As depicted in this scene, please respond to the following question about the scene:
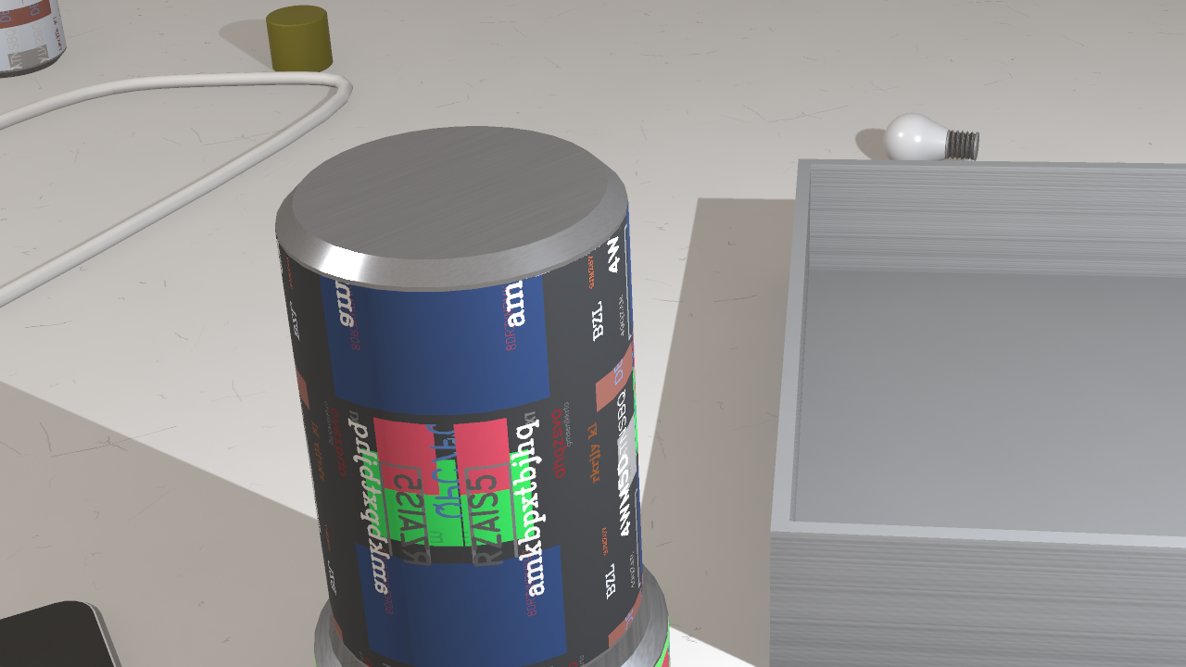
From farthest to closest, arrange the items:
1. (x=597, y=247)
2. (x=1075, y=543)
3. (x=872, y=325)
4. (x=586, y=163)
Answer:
(x=872, y=325), (x=1075, y=543), (x=586, y=163), (x=597, y=247)

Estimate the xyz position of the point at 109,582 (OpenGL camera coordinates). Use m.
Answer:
(-0.136, -0.070, -0.499)

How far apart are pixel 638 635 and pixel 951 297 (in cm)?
24.5

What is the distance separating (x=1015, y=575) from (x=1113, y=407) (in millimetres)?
139

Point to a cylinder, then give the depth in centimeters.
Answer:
(299, 39), 83.0 centimeters

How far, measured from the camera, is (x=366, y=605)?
1.280 ft

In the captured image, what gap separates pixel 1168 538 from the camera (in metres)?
0.422

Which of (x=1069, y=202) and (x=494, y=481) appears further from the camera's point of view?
(x=1069, y=202)

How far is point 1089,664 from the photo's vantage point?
1.439 feet

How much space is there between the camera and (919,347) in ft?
1.924

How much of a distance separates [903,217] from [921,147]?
88mm

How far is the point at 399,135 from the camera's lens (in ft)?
1.304

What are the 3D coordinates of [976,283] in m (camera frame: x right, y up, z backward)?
(0.134, 0.017, -0.623)

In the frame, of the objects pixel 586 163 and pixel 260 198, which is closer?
pixel 586 163

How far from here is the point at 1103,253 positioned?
620mm

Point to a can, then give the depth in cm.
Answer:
(469, 396), 35.4 cm

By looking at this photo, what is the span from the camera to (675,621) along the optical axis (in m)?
0.473

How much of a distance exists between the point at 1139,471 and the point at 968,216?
0.436 feet

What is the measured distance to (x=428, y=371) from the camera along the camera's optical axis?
35.1 centimetres
